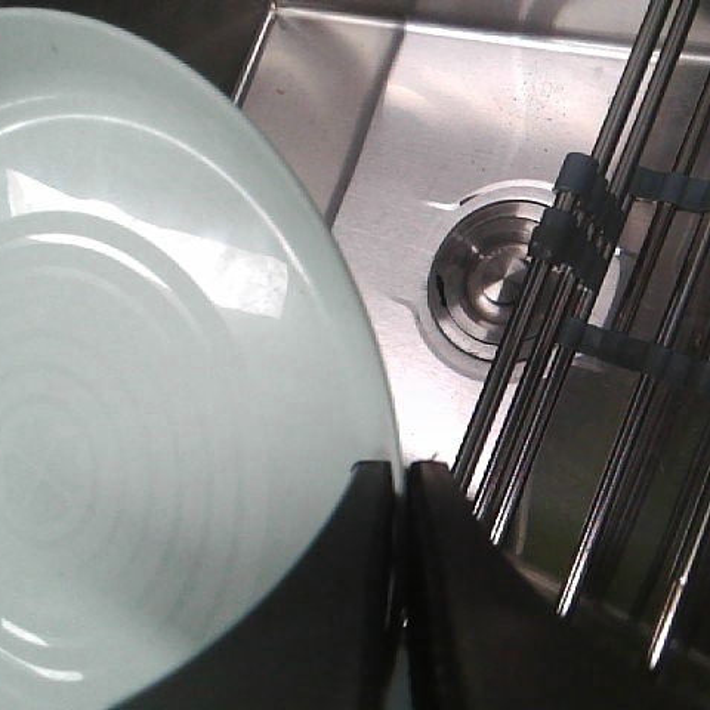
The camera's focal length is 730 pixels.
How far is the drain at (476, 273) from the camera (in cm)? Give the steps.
True size ≈ 10.3 cm
Edge pixels: (457, 346), (497, 201)
Size in the image = √((497 − 457)² + (346 − 201)²) = 150 px
Distance = focal length × true size ÷ size in the image = 730 × 10.3 ÷ 150 = 50.1 cm
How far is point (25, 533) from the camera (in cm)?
14.8
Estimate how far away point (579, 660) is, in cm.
6.6
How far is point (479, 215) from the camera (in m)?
0.51
